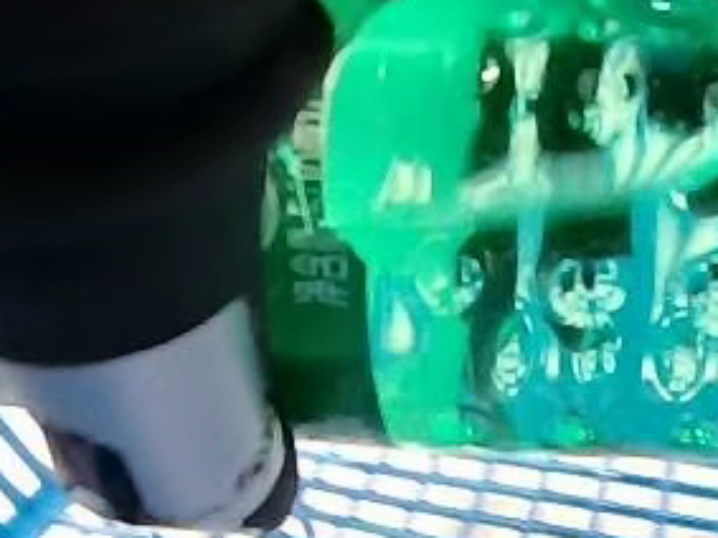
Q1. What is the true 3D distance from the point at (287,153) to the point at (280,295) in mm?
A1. It comes to 18 millimeters.

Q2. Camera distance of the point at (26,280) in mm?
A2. The camera is 66 millimeters from the point at (26,280).

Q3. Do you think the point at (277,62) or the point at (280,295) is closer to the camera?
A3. the point at (277,62)

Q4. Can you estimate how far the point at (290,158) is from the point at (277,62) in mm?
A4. Around 35 millimeters.

